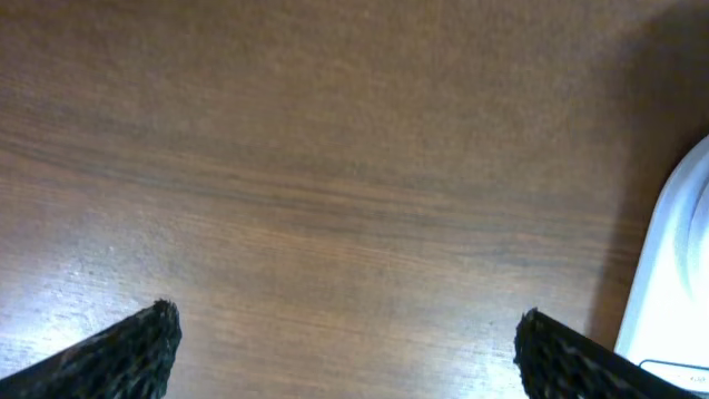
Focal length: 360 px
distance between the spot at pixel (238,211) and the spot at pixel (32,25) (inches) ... 5.8
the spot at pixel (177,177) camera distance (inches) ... 8.2
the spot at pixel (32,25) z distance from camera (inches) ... 7.7
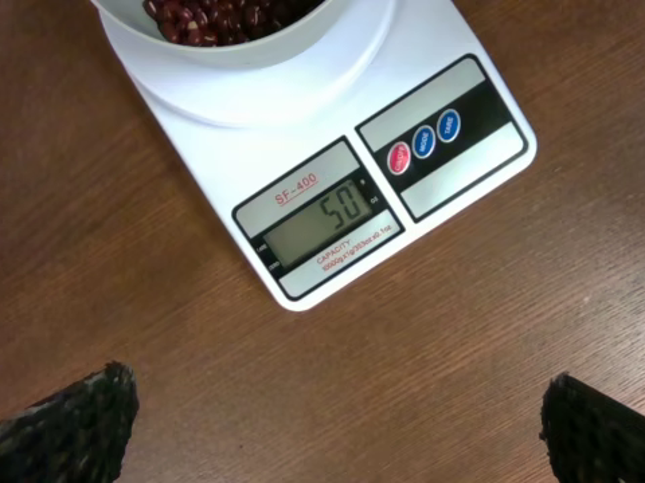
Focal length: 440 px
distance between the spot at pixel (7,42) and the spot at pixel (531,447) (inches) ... 14.3
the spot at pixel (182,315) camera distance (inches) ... 9.5
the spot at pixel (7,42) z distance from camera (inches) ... 10.0
